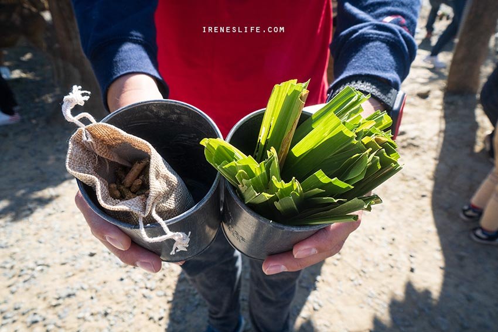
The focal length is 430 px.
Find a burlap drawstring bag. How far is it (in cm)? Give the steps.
Position in the image: (115, 153)
Edge pixels: (62, 105), (188, 240)
Size in the image = √((188 - 62)² + (240 - 105)²) = 185 px
True size ≈ 12.4 cm
Distance from the camera = focal length · true size / size in the image = 430 · 12.4 / 185 = 28.8 cm
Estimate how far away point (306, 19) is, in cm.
45.1
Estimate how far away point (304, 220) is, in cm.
29.8
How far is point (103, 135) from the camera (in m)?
0.286
